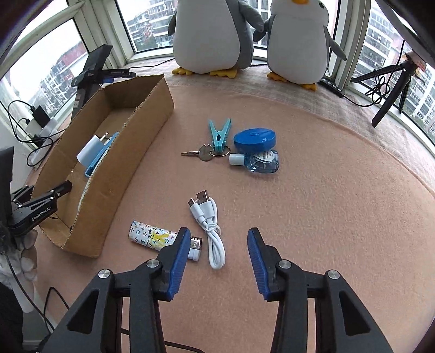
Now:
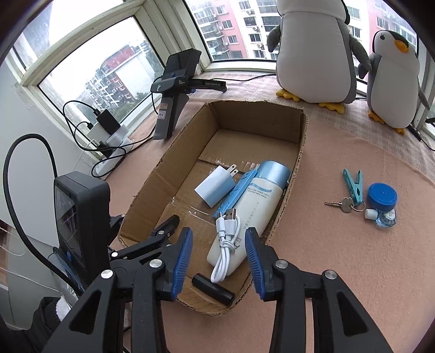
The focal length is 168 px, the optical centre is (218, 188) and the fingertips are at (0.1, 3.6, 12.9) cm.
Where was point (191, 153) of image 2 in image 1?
[86, 131]
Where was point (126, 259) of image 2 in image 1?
[23, 207]
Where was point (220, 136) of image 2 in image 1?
[112, 114]
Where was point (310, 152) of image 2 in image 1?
[179, 113]
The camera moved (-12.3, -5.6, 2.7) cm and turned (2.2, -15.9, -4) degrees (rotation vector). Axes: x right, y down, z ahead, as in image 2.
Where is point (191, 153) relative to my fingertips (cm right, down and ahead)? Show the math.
In image 1: (86, 131)
Lens distortion: too large to triangulate
Depth ≈ 26.4 cm
Right of the camera = (x - centre x) × depth / focal length = (191 - 218) × 26.4 / 168 = -4.2 cm
Down from the camera = (y - centre y) × depth / focal length = (153 - 188) × 26.4 / 168 = -5.5 cm
Offset = (right, down, depth) - fingertips = (-4.2, -5.5, 26.4) - (0.1, 3.6, 12.9) = (-4.3, -9.1, 13.5) cm
If I closed now, would that point be between the fingertips? no
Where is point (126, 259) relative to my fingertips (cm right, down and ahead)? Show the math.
In image 1: (23, 207)
Lens distortion: too large to triangulate
Depth ≈ 13.3 cm
Right of the camera ≈ -8.8 cm
Down from the camera ≈ 6.9 cm
Offset = (right, down, depth) - fingertips = (-8.8, 6.9, 13.3) - (0.1, 3.6, 12.9) = (-8.9, 3.3, 0.4) cm
If I closed now, would that point be between the fingertips? no
